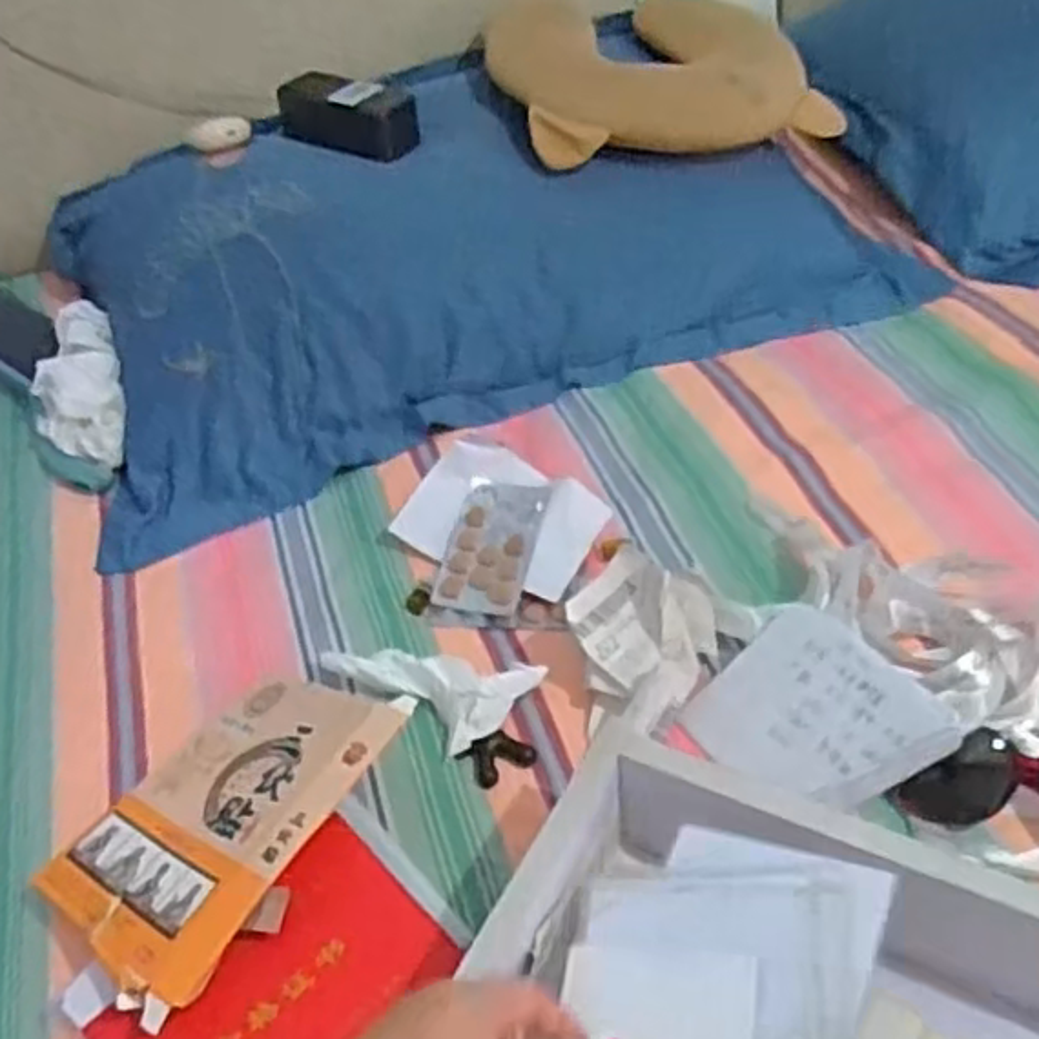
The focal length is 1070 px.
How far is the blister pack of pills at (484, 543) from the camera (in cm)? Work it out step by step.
Edges: (508, 484), (469, 615)
True span ≈ 9.7 cm
Span in the image = √((508 − 469)² + (615 − 484)²) = 137 px
Depth = focal length × true span ÷ span in the image = 1070 × 9.7 ÷ 137 = 75.8 cm
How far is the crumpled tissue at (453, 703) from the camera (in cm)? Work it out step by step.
Edges: (320, 657), (542, 682)
True span ≈ 14.1 cm
Span in the image = √((542 − 320)² + (682 − 657)²) = 223 px
Depth = focal length × true span ÷ span in the image = 1070 × 14.1 ÷ 223 = 67.7 cm
